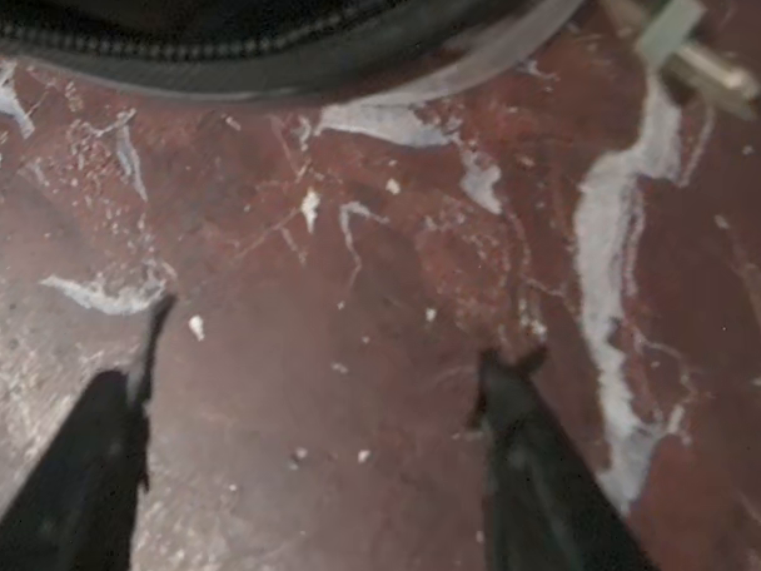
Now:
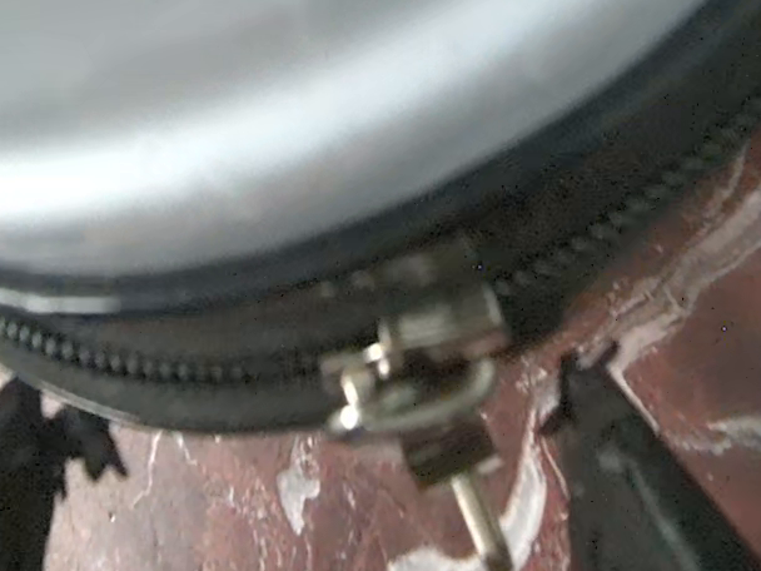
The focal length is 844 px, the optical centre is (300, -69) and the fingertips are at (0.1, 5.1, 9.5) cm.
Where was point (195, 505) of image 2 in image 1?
[405, 248]
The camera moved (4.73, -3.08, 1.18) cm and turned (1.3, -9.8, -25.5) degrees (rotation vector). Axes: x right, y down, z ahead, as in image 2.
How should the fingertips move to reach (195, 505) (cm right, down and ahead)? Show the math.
Match in image 1: (405, 248)
Lens distortion: small
Corrected for the turn = (405, 248) rotated by (-1.3, 9.8, 25.5) degrees = (394, 324)
Disparity in x = 394 - 195 = 199 px
Pixels from centre = 394 - 300 = 94 px
Depth = (focal length * move right - pixels from centre * move ahead) / disparity = (844 * 4.73 - 94 * 1.18) / 199 = (3992.12 - 110.92) / 199 = 3881.2 / 199 = 19.5 cm
Right of the camera ~ -2.4 cm
Down from the camera ~ 12.4 cm
From the fingertips = (right, down, depth) - fingertips = (-2.4, 12.4, 19.5) - (0.1, 5.1, 9.5) = (-2.5, 7.3, 10.0) cm
Is that point where the fingertips would close? no
